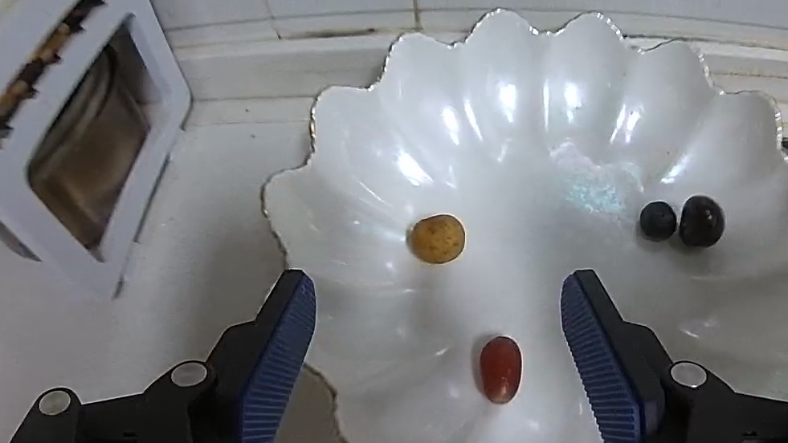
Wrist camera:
Q1. Would you mind estimating how wide the yellow-brown round fruit at pixel (437,238) is?
A1. 30 mm.

Q2. Measure the yellow-brown round fruit at pixel (437,238) to the red oval fruit at pixel (502,368), straight line.
A2. 74 mm.

